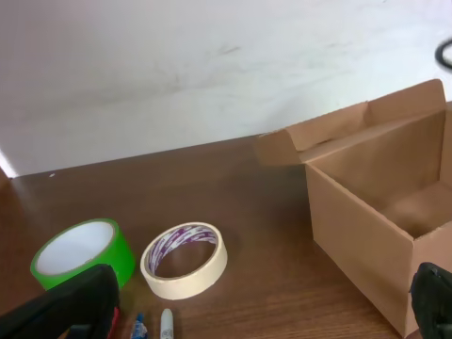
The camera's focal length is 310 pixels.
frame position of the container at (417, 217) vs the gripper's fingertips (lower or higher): higher
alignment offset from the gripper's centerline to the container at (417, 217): 17 cm to the right; 13 cm down
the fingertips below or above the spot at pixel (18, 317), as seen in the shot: above
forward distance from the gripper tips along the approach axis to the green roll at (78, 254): 20 cm
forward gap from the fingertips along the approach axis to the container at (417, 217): 22 cm
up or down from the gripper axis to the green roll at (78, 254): down
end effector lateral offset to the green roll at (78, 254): 22 cm to the left
